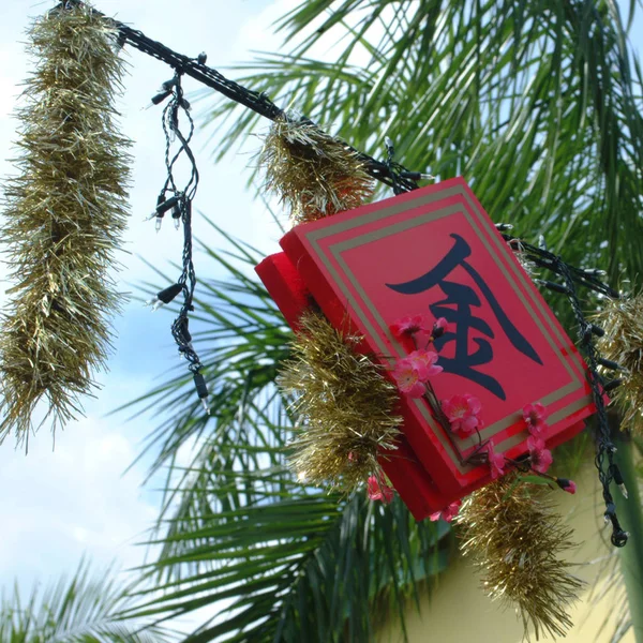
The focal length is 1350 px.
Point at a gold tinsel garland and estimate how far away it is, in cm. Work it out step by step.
Position in the image: (337, 406)
Opposite edges: (319, 314), (352, 488)
Size in the image = sqrt((352 - 319)**2 + (488 - 314)**2) = 177 px
Actual size ~ 20.4 cm
Depth = focal length * actual size / size in the image = 1350 * 20.4 / 177 = 155.6 cm
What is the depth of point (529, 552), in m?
1.697
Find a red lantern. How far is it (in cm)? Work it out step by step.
Position in the image: (478, 335)
Opposite edges: (346, 213), (549, 445)
Size in the image = sqrt((549 - 346)**2 + (445 - 213)**2) = 308 px
Actual size ~ 38.0 cm
Depth = focal length * actual size / size in the image = 1350 * 38.0 / 308 = 166.6 cm
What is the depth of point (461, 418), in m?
1.583
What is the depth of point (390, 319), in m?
1.620
